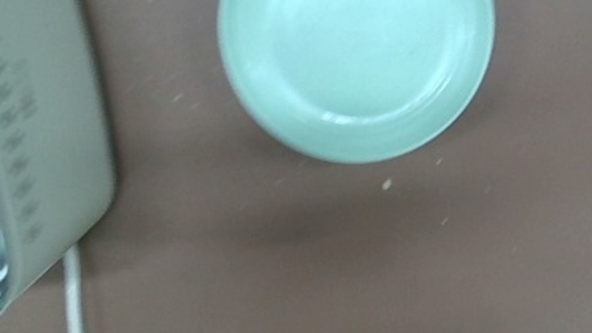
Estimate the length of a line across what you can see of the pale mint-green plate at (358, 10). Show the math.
Actual size ≈ 20.1 cm
Edge pixels: (218, 23), (494, 23)
Size in pixels = 494 − 218 = 276 px
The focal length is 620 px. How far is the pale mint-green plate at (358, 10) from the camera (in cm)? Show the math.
Distance from the camera = focal length × actual size ÷ size in pixels = 620 × 20.1 ÷ 276 = 45.2 cm
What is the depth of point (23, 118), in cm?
34.3
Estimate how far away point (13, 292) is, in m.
0.33
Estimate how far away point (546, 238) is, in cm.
52.4
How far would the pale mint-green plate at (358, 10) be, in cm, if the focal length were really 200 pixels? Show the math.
Distance from the camera = focal length × actual size ÷ size in pixels = 200 × 20.1 ÷ 276 = 14.6 cm
